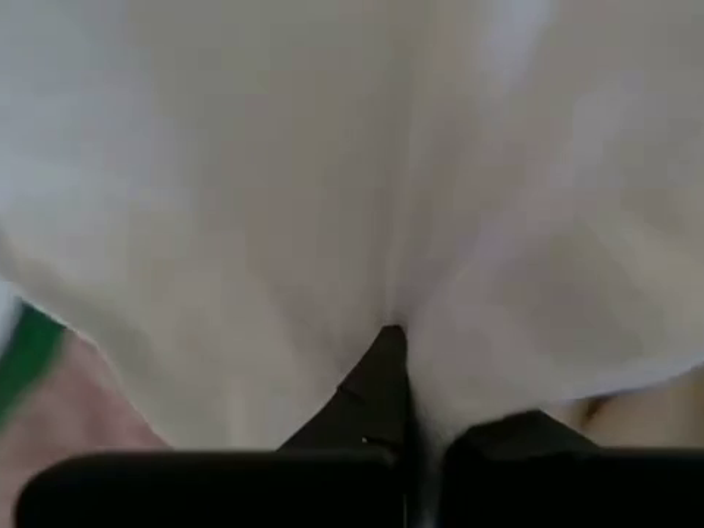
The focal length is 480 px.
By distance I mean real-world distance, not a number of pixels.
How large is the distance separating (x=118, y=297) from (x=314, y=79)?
103mm

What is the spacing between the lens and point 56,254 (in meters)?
0.167

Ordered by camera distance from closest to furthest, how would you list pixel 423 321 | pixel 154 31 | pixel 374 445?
1. pixel 374 445
2. pixel 423 321
3. pixel 154 31

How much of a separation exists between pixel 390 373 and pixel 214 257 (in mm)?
115

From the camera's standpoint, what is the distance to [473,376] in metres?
0.074

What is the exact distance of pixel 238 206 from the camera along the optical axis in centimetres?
17.0

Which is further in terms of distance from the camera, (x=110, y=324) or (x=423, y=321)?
(x=110, y=324)

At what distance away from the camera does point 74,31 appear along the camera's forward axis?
0.152 m

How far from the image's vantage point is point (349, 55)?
0.156 m

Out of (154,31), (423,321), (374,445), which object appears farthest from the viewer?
(154,31)

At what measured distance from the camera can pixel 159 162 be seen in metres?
0.167

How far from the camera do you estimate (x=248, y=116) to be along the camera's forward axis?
0.163m

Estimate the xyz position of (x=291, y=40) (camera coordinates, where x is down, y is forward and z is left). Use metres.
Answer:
(-0.073, 0.155, 0.020)

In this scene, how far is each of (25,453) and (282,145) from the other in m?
0.160

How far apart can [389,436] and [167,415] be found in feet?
0.474

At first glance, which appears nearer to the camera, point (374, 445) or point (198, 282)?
point (374, 445)

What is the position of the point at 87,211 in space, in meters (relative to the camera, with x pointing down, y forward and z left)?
(-0.018, 0.168, 0.092)

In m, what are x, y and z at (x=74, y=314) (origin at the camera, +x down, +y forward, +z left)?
(0.018, 0.169, 0.098)

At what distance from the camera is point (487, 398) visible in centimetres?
6.7

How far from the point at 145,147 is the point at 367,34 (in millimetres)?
84

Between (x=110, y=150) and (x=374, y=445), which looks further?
(x=110, y=150)

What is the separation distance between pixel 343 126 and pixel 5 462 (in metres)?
0.187

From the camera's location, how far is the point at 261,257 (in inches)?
6.76
